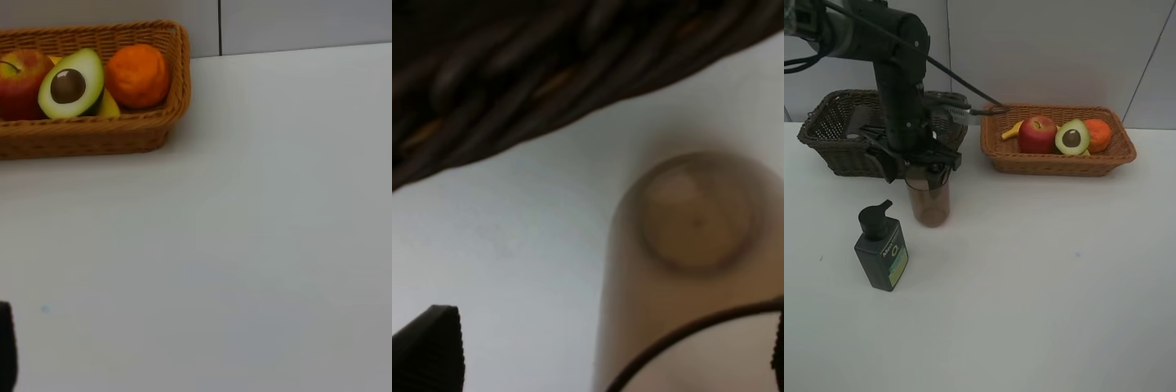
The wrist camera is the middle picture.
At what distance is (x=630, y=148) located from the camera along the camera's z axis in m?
0.159

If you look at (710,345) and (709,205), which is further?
(710,345)

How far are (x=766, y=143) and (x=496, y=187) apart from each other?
8.9cm

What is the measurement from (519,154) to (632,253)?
5.3cm

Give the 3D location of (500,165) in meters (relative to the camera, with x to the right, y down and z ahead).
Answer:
(-0.029, -0.010, 0.164)

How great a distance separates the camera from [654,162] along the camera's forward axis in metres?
0.161

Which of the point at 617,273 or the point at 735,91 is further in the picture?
the point at 617,273

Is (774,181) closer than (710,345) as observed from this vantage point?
Yes

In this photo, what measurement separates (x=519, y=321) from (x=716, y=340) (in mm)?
75

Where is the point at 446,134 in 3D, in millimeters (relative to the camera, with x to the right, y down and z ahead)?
(-17, -7, 60)

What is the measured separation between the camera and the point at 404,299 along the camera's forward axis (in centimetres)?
18.6

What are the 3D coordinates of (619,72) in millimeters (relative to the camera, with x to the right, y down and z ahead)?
(4, -14, 57)

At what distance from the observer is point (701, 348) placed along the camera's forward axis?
0.190 metres

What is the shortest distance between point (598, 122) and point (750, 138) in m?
0.048

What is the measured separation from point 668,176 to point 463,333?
98 mm

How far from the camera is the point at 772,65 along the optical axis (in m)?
0.147

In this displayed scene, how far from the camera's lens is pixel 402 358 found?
0.294ft

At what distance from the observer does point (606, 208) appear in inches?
6.60

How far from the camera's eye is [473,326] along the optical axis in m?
0.189

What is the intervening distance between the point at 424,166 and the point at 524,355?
0.147 m

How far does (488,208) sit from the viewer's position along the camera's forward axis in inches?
6.69
